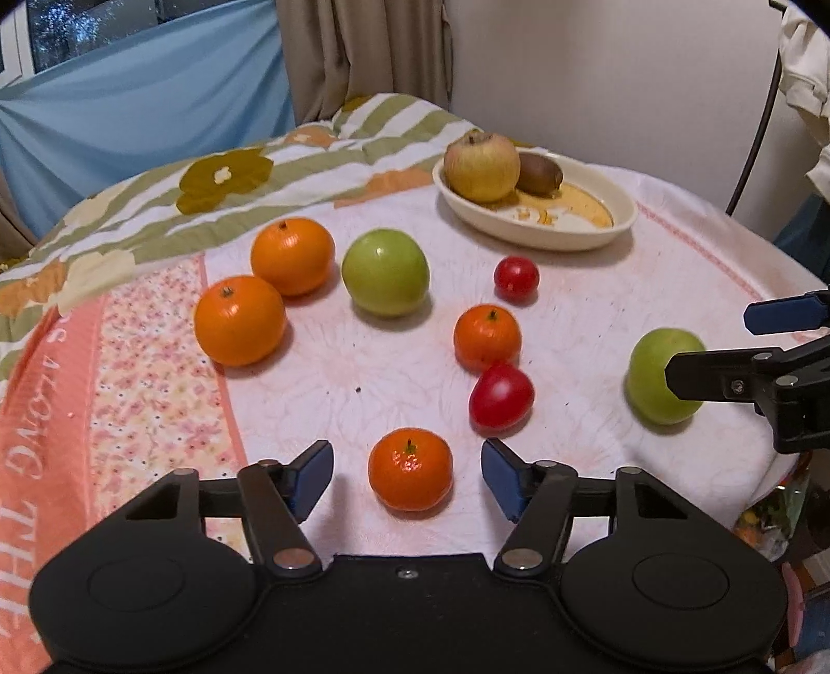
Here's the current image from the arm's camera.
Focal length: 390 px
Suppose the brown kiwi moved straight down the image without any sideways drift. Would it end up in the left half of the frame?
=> no
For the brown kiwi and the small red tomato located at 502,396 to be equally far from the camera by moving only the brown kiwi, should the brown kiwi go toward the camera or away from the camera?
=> toward the camera
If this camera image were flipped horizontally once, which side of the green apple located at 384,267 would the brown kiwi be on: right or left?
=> left
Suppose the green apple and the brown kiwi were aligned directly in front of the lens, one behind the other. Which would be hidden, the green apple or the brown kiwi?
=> the brown kiwi
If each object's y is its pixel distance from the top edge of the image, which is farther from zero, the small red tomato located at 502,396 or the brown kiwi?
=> the small red tomato
